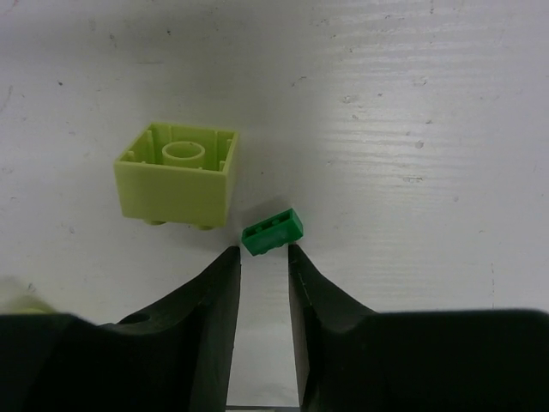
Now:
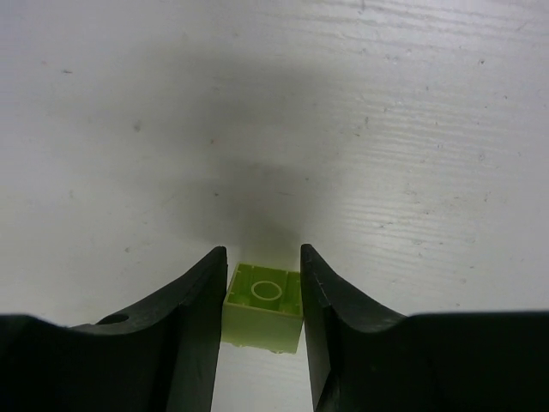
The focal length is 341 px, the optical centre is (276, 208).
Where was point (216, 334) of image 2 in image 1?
on the gripper
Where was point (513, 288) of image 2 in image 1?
[490, 142]
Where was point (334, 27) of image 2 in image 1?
out of view
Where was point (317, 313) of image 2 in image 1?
on the gripper
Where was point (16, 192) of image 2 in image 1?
out of view
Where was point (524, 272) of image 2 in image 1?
[502, 116]
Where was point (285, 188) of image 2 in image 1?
[145, 54]
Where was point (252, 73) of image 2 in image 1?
out of view
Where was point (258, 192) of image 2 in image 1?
[113, 68]
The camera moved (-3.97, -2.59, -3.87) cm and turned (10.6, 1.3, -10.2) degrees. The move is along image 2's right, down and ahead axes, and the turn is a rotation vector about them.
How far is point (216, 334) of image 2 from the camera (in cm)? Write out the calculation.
Match in image 1: it moves with the camera, so can't triangulate
Depth ≈ 11.7 cm
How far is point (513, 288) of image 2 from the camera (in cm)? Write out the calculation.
Match in image 1: (490, 142)
Lens distortion: small
With the camera's turn undone = (490, 142) rotated by (-10.6, -1.3, 10.2) degrees = (480, 243)
Disparity in y = 243 - 288 = -45 px
Pixels from centre = 243 - 208 = 35 px
Depth = (focal length * move down - pixels from centre * move ahead) / disparity = (341 * (-2.59) - 35 * (-3.87)) / (-45) = (-883.19 - (-135.45)) / (-45) = -747.74 / (-45) = 16.6 cm
